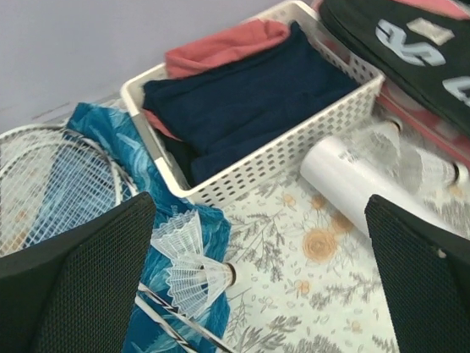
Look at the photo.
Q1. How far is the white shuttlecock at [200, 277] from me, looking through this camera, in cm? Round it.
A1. 37 cm

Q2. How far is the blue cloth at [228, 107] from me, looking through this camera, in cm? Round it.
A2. 48 cm

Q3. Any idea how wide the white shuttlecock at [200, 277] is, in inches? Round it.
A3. 2 in

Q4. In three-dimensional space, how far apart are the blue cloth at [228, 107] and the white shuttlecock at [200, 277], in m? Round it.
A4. 0.22 m

